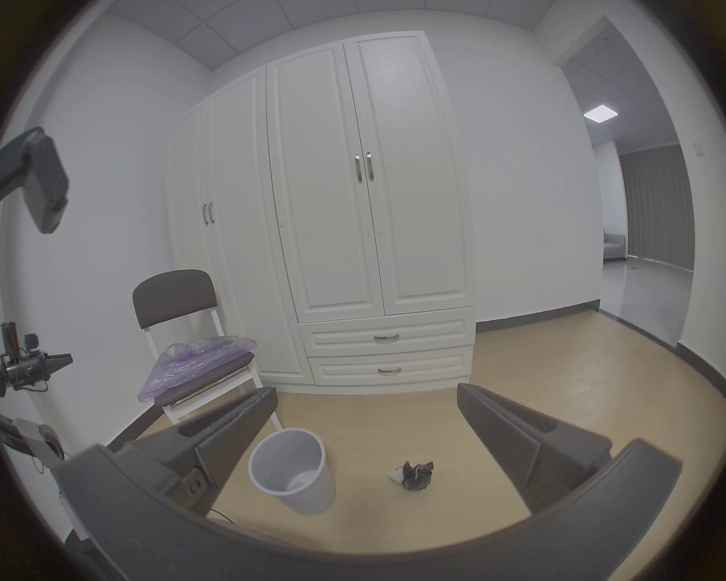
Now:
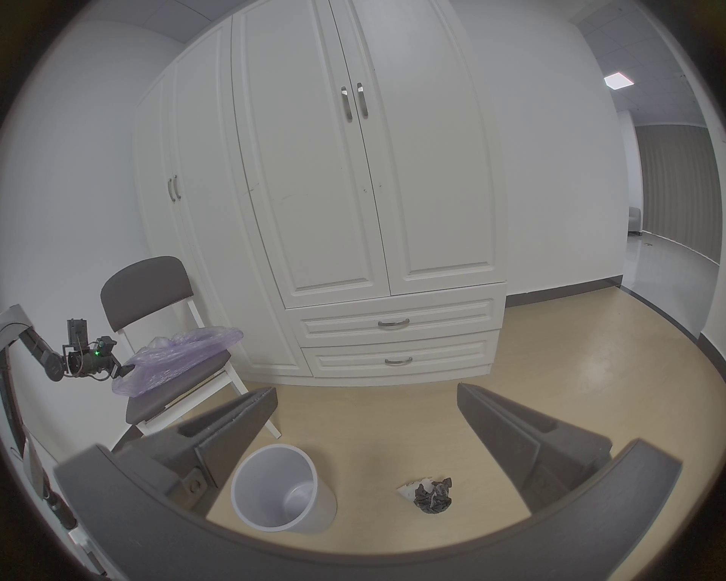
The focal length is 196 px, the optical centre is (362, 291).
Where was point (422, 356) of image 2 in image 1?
[410, 366]
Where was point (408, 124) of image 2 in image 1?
[402, 187]
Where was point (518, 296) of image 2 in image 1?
[497, 321]
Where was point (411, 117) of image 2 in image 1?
[405, 182]
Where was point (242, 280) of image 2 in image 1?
[264, 297]
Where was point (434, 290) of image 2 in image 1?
[418, 311]
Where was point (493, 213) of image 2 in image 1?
[464, 253]
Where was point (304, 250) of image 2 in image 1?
[319, 277]
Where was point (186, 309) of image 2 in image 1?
[204, 319]
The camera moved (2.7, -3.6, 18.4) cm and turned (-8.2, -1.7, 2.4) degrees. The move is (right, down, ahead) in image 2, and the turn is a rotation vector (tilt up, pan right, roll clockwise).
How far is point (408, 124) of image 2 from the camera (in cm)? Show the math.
Match in image 1: (402, 187)
Lens distortion: too large to triangulate
Depth ~ 43.3 cm
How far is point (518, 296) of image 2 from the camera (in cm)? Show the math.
Match in image 1: (497, 321)
Lens distortion: too large to triangulate
Depth ~ 113.2 cm
